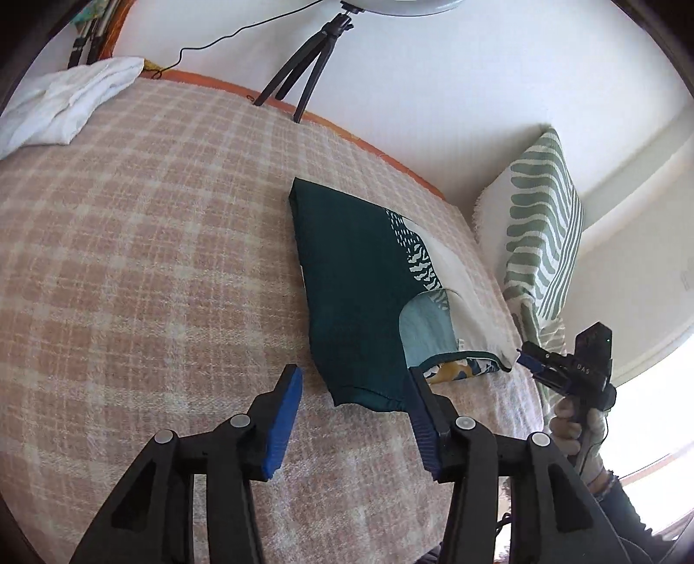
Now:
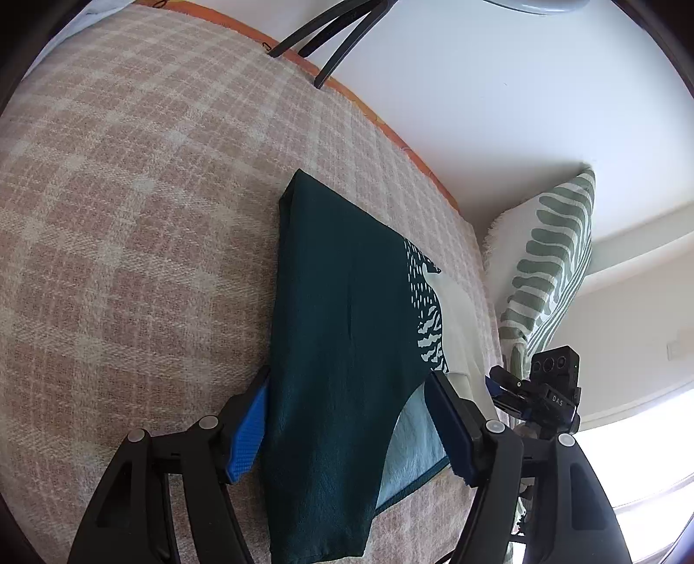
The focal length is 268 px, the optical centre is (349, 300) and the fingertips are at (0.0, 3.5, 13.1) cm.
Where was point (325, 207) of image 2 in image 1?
[318, 193]
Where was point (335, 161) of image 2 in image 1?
[321, 171]
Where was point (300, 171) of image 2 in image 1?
[297, 178]
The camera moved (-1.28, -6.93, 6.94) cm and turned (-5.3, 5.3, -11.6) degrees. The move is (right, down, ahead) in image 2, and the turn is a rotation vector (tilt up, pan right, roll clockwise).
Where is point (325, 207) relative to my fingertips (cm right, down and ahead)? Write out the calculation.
Match in image 1: (318, 193)
Lens distortion: too large to triangulate
Estimated depth ~ 15.9 cm
Right of the camera ~ -1.5 cm
Down from the camera ~ -5.8 cm
From the fingertips = (right, down, depth) - fingertips = (-1.5, -5.8, 15.9) - (0.0, 3.5, 13.1) = (-1.5, -9.3, 2.8) cm
If I closed now, would that point be between the fingertips? no
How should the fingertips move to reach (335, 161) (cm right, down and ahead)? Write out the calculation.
Match in image 1: (321, 171)
Lens distortion: too large to triangulate
Estimated depth ~ 21.5 cm
Right of the camera ~ -1.2 cm
Down from the camera ~ -12.4 cm
From the fingertips = (right, down, depth) - fingertips = (-1.2, -12.4, 21.5) - (0.0, 3.5, 13.1) = (-1.2, -15.9, 8.4) cm
If I closed now, would that point be between the fingertips? no
